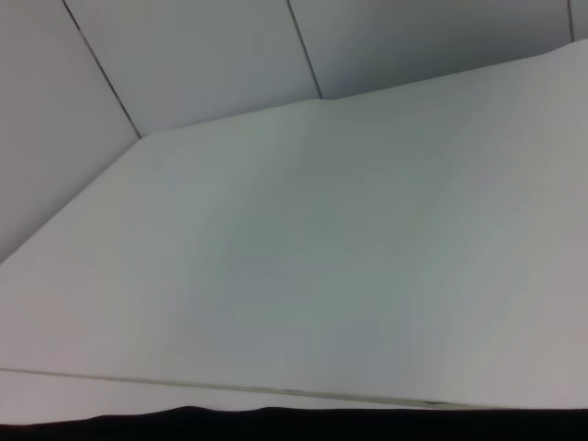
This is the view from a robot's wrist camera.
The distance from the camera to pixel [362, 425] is 38.4 centimetres.
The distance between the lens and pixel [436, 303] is 45.9 centimetres.
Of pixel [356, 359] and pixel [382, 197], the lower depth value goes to pixel [356, 359].
